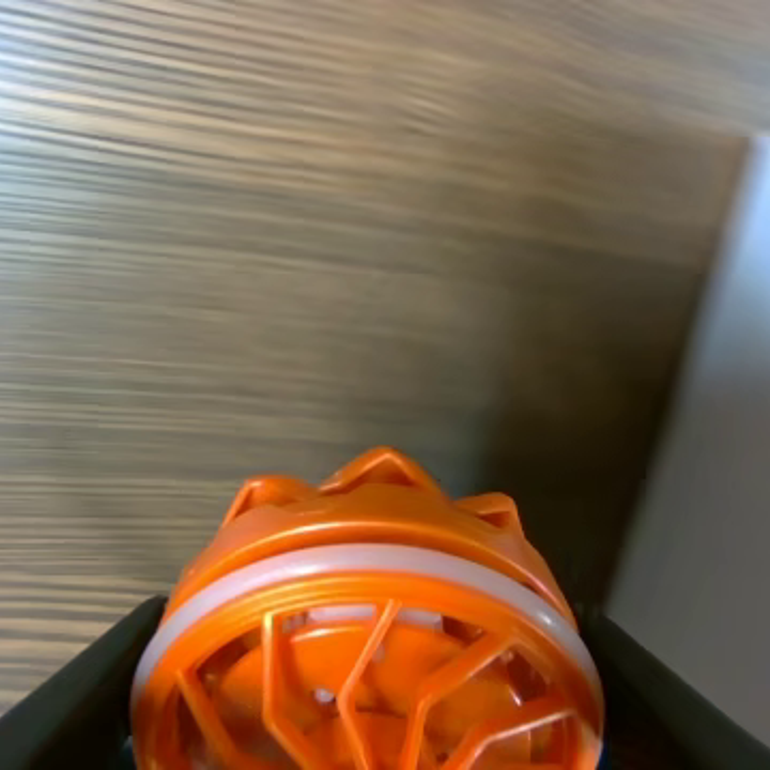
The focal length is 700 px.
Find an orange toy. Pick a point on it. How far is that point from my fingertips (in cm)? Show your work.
Where the fingertips would meet: pixel (367, 632), depth ~ 9.5 cm
Orange toy: pixel (364, 649), depth ~ 6.9 cm
Ahead = object depth - fingertip depth = 6.9 - 9.5 = -2.6 cm
Right of the fingertips ~ 0.0 cm
Down from the fingertips ~ -0.8 cm
Total distance = sqrt(ahead**2 + right**2 + down**2) = sqrt((-2.6)**2 + 0.0**2 + (-0.8)**2) = 2.7 cm
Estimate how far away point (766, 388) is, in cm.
18.5
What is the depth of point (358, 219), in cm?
18.5
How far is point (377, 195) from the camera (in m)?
0.184
